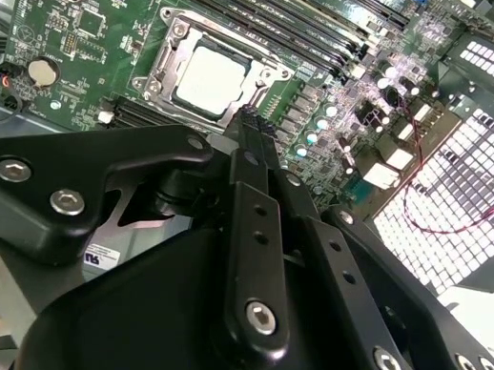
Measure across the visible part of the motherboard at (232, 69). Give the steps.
Actual size ≈ 31.3 cm
Endpoints: (4, 69), (437, 69)
Size in the image = 437 - 4 = 433 px
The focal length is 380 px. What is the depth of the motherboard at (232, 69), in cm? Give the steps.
Distance from the camera = focal length * actual size / size in the image = 380 * 31.3 / 433 = 27.5 cm
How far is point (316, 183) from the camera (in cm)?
33.0
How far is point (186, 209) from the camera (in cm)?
11.0
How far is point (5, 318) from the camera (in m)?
0.071
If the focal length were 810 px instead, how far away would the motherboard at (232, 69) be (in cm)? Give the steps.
Distance from the camera = focal length * actual size / size in the image = 810 * 31.3 / 433 = 58.6 cm
